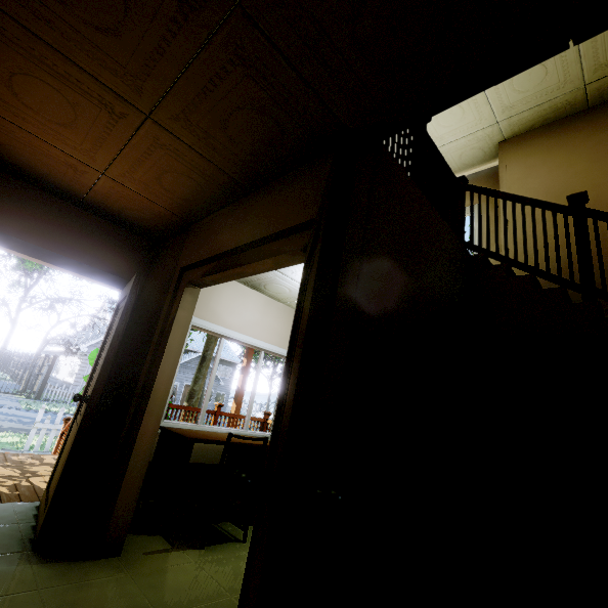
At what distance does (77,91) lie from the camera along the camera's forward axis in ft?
6.46

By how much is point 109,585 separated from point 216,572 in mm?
733

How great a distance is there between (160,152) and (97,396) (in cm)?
195

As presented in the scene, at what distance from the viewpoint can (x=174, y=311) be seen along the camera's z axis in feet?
9.54

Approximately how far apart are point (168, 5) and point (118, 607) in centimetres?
312

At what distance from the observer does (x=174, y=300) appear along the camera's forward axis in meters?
3.03

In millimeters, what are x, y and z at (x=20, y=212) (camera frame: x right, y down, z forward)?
(-2688, -872, 3022)

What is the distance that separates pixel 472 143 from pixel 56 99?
5.64 metres

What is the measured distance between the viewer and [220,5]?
1.40 m

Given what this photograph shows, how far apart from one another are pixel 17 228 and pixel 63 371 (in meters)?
27.6

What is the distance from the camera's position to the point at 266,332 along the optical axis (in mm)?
5056

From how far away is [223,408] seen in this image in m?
38.9

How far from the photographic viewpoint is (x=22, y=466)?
12.9 feet

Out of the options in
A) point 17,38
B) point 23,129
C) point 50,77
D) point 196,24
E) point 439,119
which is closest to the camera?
point 196,24

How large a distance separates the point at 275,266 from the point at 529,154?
189 inches

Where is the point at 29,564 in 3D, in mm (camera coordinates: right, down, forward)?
(-1753, 1652, 2089)

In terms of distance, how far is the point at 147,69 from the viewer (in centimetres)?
175

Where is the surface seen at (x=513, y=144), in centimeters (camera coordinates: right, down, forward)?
(323, -247, 508)

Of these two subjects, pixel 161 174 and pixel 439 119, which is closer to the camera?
pixel 161 174

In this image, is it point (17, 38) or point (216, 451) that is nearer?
point (17, 38)

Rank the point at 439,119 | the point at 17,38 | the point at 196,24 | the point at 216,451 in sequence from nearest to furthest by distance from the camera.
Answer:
1. the point at 196,24
2. the point at 17,38
3. the point at 216,451
4. the point at 439,119

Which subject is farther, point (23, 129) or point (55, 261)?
point (55, 261)

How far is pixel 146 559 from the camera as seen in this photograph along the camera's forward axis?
244cm
